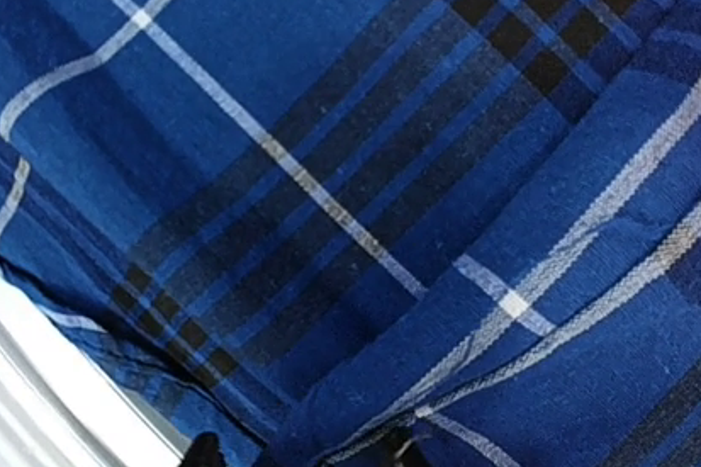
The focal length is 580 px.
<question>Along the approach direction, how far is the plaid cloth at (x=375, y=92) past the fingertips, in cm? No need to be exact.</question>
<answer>Approximately 4 cm</answer>
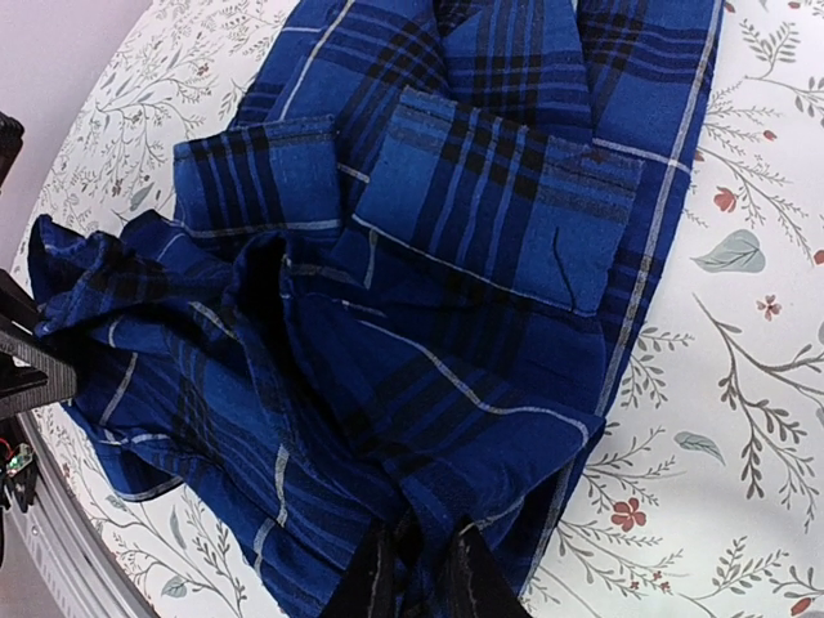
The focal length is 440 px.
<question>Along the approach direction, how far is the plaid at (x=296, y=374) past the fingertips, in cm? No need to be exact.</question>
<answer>Approximately 4 cm</answer>
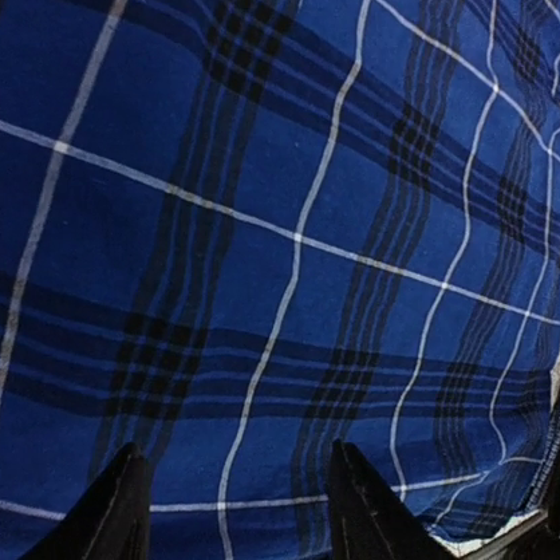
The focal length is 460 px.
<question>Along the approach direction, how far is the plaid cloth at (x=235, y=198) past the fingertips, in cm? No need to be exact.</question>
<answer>Approximately 10 cm</answer>
